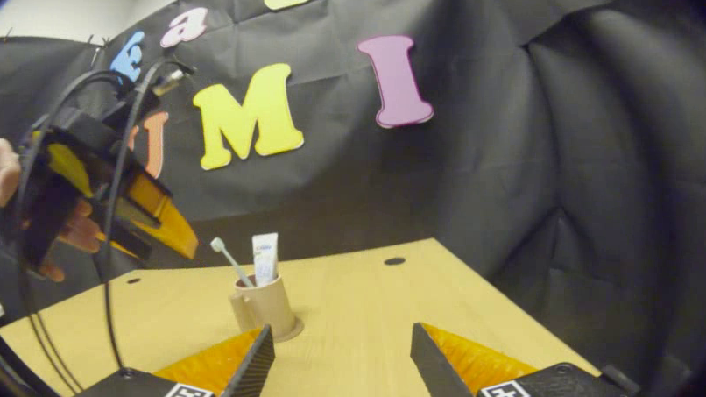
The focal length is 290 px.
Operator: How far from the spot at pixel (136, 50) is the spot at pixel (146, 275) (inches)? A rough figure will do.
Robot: 47 in
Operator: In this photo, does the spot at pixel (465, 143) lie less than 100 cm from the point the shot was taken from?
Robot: yes
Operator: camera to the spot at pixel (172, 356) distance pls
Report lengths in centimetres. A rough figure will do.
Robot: 28 cm
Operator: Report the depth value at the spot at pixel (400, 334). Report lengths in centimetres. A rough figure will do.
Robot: 31 cm
